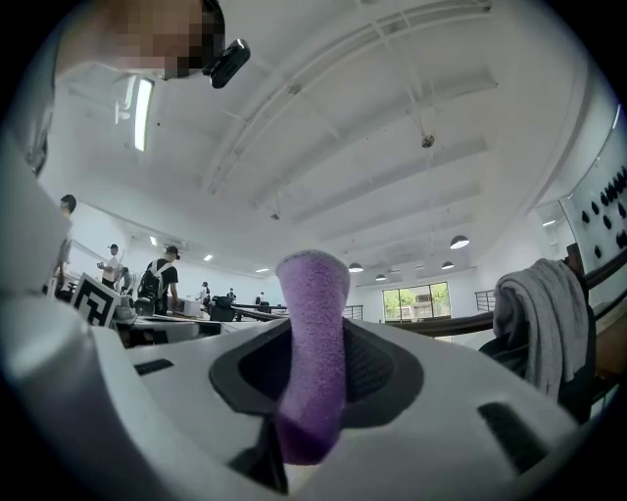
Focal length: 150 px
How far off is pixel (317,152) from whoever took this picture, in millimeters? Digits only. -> 2393
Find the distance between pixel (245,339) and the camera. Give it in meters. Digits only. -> 0.065
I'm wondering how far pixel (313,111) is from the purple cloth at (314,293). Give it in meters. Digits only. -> 2.536
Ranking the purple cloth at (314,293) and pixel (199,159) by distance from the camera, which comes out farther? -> pixel (199,159)
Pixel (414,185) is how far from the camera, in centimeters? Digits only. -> 278.9
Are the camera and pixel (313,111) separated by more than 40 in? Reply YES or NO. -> YES
